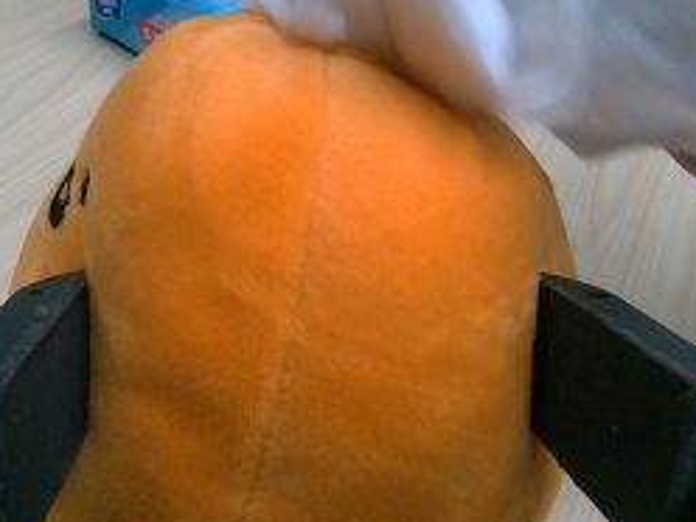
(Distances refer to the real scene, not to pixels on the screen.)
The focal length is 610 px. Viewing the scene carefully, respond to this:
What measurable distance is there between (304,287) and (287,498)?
0.03 m

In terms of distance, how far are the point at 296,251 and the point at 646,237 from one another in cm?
25.2

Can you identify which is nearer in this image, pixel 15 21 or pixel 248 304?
pixel 248 304

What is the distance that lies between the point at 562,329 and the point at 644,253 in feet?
0.69

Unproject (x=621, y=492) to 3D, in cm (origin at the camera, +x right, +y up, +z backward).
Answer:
(3.3, -2.9, -8.1)

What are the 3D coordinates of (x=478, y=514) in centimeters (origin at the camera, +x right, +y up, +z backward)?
(1.7, -3.5, -8.6)

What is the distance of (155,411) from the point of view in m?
0.08

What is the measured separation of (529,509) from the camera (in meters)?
0.10

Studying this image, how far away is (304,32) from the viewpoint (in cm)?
8.7

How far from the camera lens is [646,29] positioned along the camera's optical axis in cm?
8.9

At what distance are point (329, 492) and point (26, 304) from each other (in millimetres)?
46

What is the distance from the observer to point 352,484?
3.04 inches

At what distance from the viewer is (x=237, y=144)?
7.6 centimetres

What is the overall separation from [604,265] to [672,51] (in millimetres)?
193

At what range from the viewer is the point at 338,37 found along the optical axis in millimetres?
88

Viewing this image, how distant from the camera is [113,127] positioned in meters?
0.08

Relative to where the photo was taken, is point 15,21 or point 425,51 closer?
point 425,51

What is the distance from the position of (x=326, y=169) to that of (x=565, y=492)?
0.498 feet

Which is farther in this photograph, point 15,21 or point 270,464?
point 15,21

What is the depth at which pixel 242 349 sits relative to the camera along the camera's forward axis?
0.07 m

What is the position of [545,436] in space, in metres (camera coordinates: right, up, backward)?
(0.028, -0.026, -0.094)
